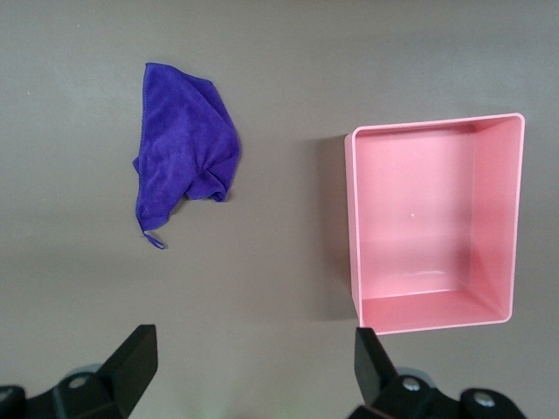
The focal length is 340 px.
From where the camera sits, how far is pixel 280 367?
0.650m

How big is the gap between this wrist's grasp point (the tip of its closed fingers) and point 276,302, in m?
0.470

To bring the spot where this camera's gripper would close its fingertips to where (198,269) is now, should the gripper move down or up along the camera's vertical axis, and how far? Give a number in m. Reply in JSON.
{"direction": "down", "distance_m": 0.045}

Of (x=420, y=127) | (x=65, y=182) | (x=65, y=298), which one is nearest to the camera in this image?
(x=420, y=127)

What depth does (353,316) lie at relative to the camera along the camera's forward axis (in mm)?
629

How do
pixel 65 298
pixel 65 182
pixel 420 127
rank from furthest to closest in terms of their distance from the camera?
1. pixel 65 298
2. pixel 65 182
3. pixel 420 127

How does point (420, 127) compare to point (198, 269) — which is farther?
point (198, 269)

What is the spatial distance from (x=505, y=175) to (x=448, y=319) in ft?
0.795

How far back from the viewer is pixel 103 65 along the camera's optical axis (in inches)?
20.80

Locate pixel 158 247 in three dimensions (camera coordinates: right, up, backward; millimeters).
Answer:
(-217, -65, -595)

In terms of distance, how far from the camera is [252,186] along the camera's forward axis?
1.887 ft

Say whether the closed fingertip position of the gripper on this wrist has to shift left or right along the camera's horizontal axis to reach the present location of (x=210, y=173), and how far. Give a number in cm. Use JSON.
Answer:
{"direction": "left", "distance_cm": 10.6}

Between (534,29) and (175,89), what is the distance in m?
0.575

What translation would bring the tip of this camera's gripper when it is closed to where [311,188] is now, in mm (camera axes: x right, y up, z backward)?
(61, 98, -412)

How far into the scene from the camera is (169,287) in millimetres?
610

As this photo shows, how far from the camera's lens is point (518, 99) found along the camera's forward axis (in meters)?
0.551

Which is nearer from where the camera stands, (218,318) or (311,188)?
(311,188)

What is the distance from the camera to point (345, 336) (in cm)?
63.8

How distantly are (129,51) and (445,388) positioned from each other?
83.9 cm

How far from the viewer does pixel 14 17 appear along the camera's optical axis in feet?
1.678

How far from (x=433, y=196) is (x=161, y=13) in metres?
0.532

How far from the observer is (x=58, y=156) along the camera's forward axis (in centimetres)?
55.7

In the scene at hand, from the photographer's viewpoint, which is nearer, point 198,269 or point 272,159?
point 272,159

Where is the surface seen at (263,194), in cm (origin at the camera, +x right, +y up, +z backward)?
(-3.1, 2.8, -57.8)

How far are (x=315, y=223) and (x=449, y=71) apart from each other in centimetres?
32.9

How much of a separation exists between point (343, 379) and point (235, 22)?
2.187 feet

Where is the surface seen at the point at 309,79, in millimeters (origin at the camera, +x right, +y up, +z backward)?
(45, 210, -539)
